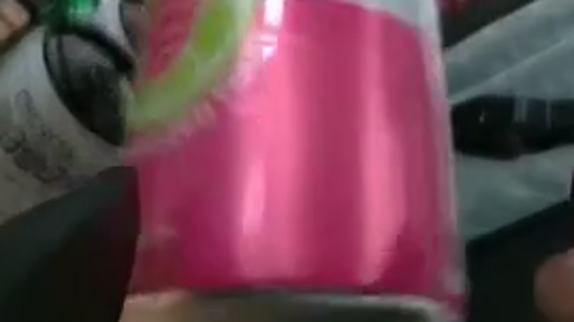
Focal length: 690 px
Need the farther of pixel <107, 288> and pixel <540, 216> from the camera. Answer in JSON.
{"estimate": "pixel <540, 216>"}
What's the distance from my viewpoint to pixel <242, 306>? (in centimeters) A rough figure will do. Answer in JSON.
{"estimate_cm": 11}
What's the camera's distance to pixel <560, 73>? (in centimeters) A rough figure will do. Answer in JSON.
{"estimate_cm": 221}
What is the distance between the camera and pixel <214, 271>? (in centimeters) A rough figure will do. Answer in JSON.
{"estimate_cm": 11}
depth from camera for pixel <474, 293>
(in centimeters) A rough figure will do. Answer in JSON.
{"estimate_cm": 222}
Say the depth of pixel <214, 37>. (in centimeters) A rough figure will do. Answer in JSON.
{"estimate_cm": 12}
